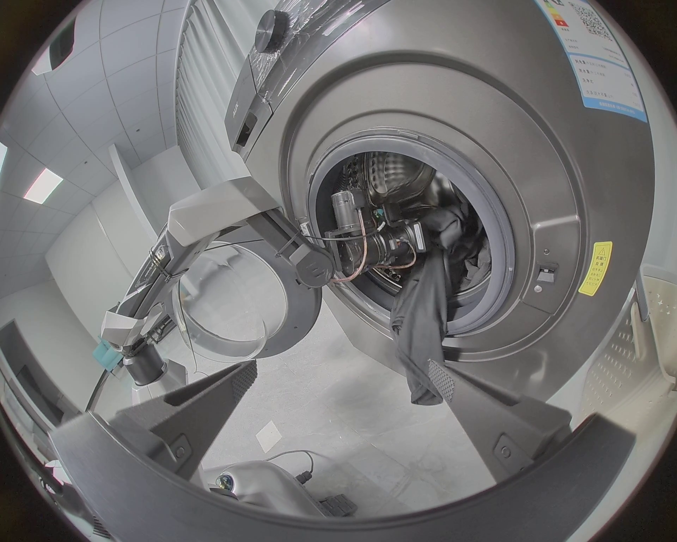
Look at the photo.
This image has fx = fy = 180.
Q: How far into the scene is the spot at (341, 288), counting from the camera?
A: 441 millimetres
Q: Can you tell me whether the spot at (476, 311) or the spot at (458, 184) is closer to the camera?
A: the spot at (458, 184)
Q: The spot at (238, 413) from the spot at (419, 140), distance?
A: 1010 millimetres
